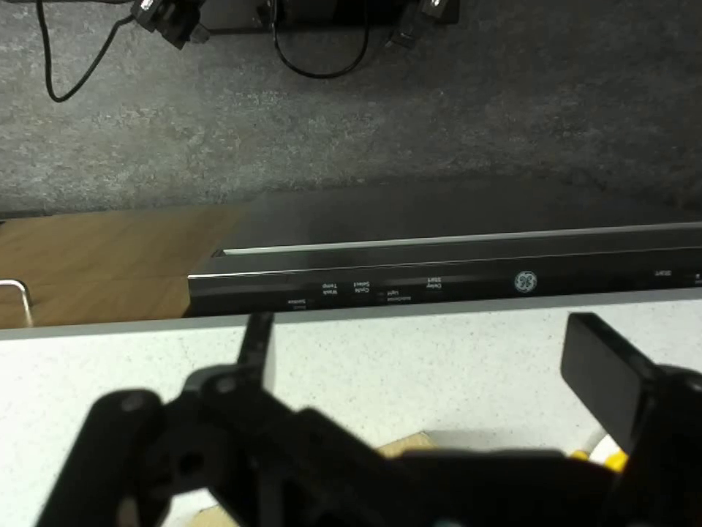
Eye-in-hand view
i need the depth for point 414,29
[m]
Answer:
1.160 meters
Depth reading at point 446,367 (m)?
Answer:
0.469 meters
How far away does point 12,177 sit from the point where this was shot (m)?
Answer:
1.241 meters
